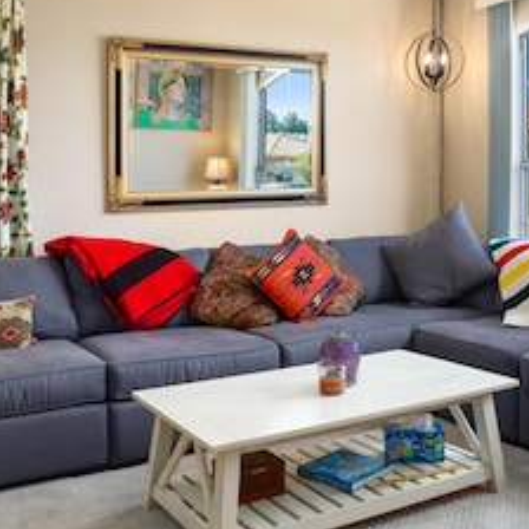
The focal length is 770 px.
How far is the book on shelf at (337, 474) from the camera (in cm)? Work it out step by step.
Endpoints: (297, 470), (389, 465)
Real size ~ 31.4 cm
Apparent size = sqrt((389 - 297)**2 + (470 - 465)**2) = 92 px
Distance from the camera = focal length * real size / apparent size = 770 * 31.4 / 92 = 262.8 cm
